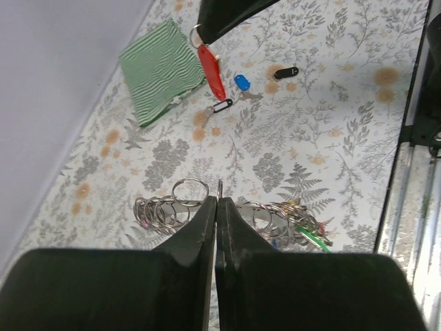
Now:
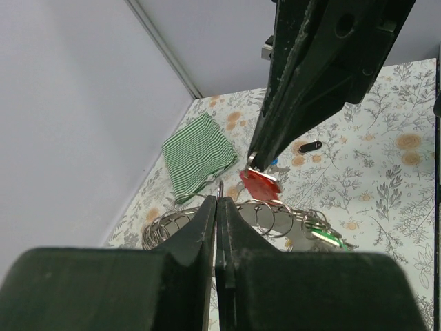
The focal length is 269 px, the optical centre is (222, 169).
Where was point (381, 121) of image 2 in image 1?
[363, 50]
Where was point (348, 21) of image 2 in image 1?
moved
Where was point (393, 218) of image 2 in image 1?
[357, 155]
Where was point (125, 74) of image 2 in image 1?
out of view
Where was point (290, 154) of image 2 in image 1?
[264, 80]
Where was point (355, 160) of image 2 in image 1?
[330, 92]
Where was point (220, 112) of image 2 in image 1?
[188, 20]
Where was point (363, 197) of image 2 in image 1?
[332, 132]
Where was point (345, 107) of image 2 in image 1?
[328, 29]
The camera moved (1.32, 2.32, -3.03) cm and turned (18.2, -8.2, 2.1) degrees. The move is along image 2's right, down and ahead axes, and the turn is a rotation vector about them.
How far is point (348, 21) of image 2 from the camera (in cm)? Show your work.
Match in image 1: it moved, so can't triangulate
Estimated depth ≈ 12.1 cm
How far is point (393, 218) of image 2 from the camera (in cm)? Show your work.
Match in image 1: (357, 155)
Lens distortion: small
Corrected for the turn = (357, 155) rotated by (-18.2, 8.2, -2.1) degrees = (416, 239)
Shift in x = 416 − 393 = 23 px
Pixels from centre = 416 − 222 = 194 px
Depth = (focal length × move right − pixels from centre × move ahead) / shift = (269 × 1.32 − 194 × (-3.03)) / 23 = (355.08 − (-587.82)) / 23 = 942.9 / 23 = 41.0 cm
